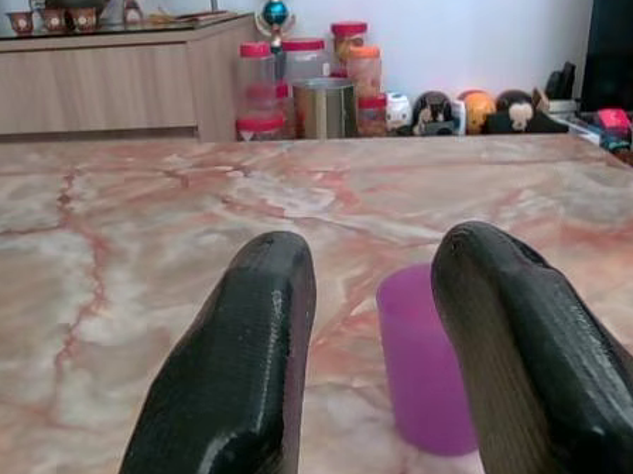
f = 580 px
- the camera and the point at column 434, row 223 less than 0.8 m apart?
A: Yes
B: No
- A
- What's the depth of the point at column 41, row 367 in this frame?
A: 0.107 m
B: 0.208 m
C: 0.407 m
- C
- Estimate how far from the lens the point at column 342, row 75 is.
A: 1.523 m
B: 11.844 m
C: 5.978 m
D: 3.017 m
- A
- Give me the direct distance from the point at column 605, row 309 to the point at column 112, row 124.
A: 0.946 m
B: 2.338 m
C: 0.602 m
D: 1.488 m
- A
- Does the point at column 471, row 107 or the point at column 540, row 201 sit farther from the camera?
A: the point at column 540, row 201
B: the point at column 471, row 107
- B
- What's the distance to the point at column 605, row 309 from the camera position?
A: 0.050 m
B: 0.210 m
C: 0.429 m
D: 0.103 m
- C
- Depth reading at the point at column 112, row 124?
A: 0.725 m
B: 0.481 m
C: 1.095 m
- C
